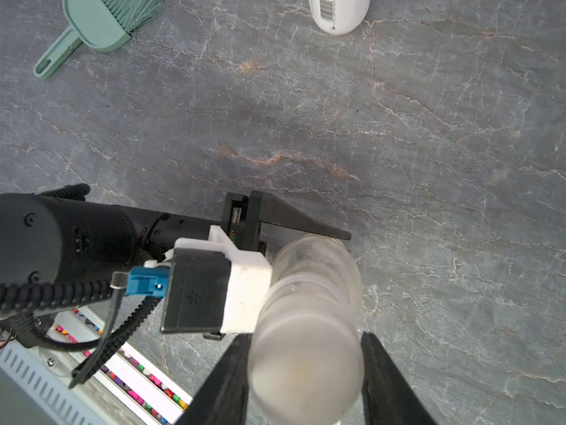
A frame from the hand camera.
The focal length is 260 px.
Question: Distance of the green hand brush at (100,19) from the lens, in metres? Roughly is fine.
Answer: 0.35m.

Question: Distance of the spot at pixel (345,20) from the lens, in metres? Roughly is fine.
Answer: 0.27m.

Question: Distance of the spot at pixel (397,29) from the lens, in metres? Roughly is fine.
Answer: 0.28m.

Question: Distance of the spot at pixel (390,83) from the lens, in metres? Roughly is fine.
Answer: 0.28m.

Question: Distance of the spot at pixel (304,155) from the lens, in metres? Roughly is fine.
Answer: 0.30m.

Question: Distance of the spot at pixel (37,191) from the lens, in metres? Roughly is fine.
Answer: 0.37m.

